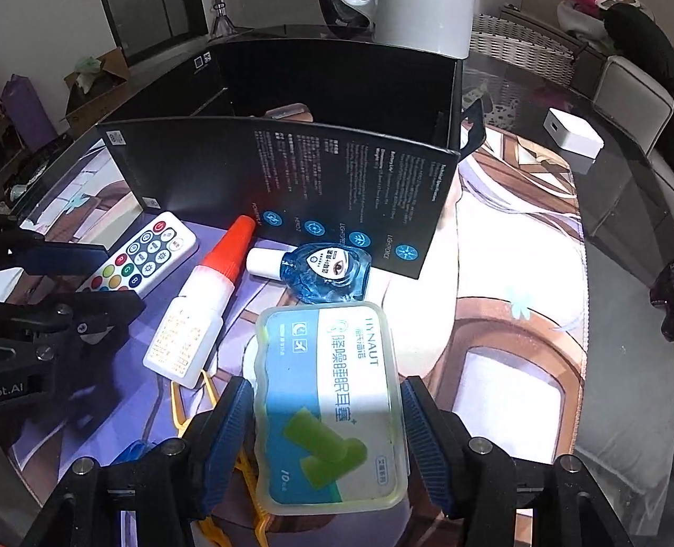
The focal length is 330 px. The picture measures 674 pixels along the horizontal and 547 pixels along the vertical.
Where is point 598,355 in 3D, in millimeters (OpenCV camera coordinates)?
(145, 40, 131)

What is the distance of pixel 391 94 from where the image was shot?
19.0cm

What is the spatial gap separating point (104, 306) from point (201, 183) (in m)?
0.075

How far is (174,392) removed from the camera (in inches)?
4.75

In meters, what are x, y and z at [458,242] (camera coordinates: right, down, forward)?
(0.066, -0.018, 0.167)

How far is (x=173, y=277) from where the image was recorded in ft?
0.513

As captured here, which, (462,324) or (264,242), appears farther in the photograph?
(264,242)

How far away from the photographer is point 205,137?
119mm

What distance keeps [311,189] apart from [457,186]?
0.111 m

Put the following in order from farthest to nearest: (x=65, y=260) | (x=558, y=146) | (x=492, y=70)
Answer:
(x=492, y=70)
(x=558, y=146)
(x=65, y=260)

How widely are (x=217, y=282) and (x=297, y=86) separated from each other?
6.23 inches

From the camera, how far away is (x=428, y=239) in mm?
129

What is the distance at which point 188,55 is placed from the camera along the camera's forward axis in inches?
68.91

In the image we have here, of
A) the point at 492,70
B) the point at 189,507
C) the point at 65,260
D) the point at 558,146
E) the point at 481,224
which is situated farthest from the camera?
the point at 492,70

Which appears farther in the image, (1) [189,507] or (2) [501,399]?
(2) [501,399]

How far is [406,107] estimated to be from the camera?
0.195 m

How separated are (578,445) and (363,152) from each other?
16.1 centimetres

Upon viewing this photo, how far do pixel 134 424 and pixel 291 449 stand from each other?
79 millimetres

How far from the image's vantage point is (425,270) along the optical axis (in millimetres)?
157

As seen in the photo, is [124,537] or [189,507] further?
[124,537]

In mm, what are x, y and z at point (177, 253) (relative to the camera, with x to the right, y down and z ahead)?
(-84, -12, 157)

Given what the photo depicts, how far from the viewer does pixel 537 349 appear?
0.436 feet

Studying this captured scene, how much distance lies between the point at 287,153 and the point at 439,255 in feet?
0.303
